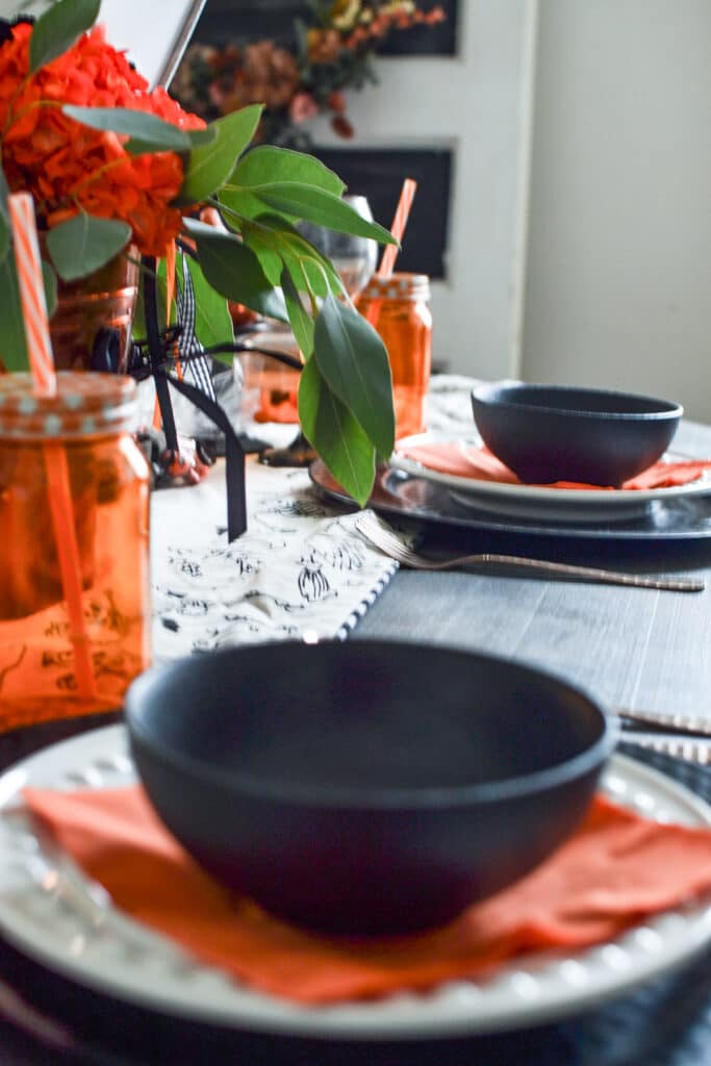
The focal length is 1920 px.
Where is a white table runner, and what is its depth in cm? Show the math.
Pixel: (267, 558)
Edge pixels: (154, 622), (472, 424)
Size in pixels = sqrt((472 - 154)^2 + (622 - 424)^2) = 375 px
True size: about 20.6 cm
Distance from the camera = focal length * true size / size in pixels = 1920 * 20.6 / 375 = 105.5 cm
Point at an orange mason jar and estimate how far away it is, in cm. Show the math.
Pixel: (403, 340)
Edge pixels: (395, 274), (415, 432)
Size in pixels = sqrt((415 - 395)^2 + (432 - 274)^2) = 159 px
True size: about 11.8 cm
Distance from the camera = focal length * true size / size in pixels = 1920 * 11.8 / 159 = 142.5 cm
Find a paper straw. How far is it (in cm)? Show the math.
Pixel: (50, 449)
Edge pixels: (16, 193), (89, 696)
Size in pixels = sqrt((89 - 16)^2 + (696 - 193)^2) = 508 px
True size: about 21.1 cm
Distance from the camera = focal length * true size / size in pixels = 1920 * 21.1 / 508 = 79.7 cm
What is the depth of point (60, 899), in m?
0.655
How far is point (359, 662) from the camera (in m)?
0.727
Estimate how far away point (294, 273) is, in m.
1.058
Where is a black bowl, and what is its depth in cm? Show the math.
Pixel: (364, 772)
Edge pixels: (138, 764), (594, 786)
Size in pixels = sqrt((594 - 138)^2 + (786 - 764)^2) = 457 px
True size: about 16.3 cm
Distance from the camera = focal length * true size / size in pixels = 1920 * 16.3 / 457 = 68.5 cm
